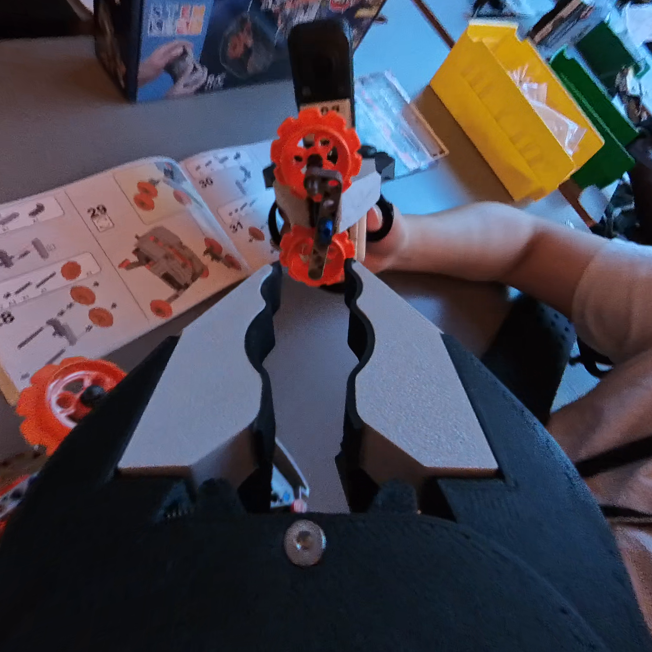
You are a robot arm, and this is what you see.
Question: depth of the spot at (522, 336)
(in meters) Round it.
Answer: 0.46m.

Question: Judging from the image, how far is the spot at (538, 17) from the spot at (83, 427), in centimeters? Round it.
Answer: 175cm.

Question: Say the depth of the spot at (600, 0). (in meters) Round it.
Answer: 1.08m.

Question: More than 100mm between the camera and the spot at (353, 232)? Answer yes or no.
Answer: Yes.

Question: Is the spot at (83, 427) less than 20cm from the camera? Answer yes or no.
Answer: Yes.

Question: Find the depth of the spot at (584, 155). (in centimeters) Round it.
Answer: 66cm.

